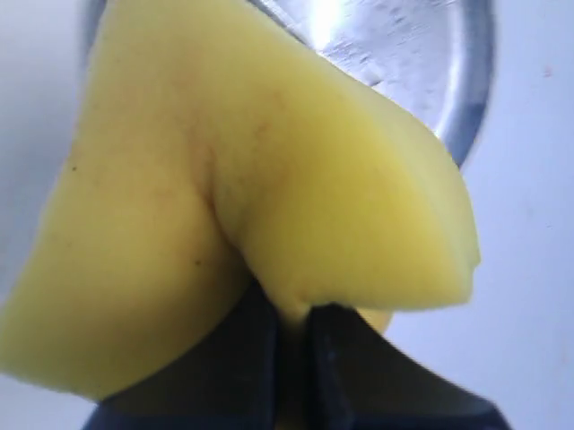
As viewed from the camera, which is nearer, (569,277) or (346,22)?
(346,22)

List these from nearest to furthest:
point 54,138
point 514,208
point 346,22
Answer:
point 54,138, point 346,22, point 514,208

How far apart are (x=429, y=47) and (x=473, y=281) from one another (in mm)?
179

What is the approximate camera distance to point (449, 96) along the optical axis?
12.63 inches

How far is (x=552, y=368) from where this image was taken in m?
0.373

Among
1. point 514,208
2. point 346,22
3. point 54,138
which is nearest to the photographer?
point 54,138

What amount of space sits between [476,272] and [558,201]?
10.0 centimetres

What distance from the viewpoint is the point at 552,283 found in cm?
37.1

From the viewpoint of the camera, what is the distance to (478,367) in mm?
347

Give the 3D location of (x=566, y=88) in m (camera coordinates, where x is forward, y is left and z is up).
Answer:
(0.366, -0.230, 0.089)

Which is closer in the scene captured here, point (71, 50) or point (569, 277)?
point (71, 50)

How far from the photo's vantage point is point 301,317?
0.097 m

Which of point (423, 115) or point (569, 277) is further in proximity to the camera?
point (569, 277)

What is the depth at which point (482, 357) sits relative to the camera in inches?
13.68

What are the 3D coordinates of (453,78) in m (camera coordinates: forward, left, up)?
(0.322, -0.121, 0.086)

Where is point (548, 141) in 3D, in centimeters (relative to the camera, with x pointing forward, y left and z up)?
(36.3, -21.4, 4.5)

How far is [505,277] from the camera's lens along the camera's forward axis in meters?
0.353

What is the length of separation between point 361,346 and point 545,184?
0.348 m

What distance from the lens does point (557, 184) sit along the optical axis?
0.369m

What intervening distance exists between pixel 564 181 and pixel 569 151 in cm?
2.5

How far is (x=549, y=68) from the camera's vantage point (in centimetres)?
35.9

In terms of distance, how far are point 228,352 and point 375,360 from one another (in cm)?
2.5

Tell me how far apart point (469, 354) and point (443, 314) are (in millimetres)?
41
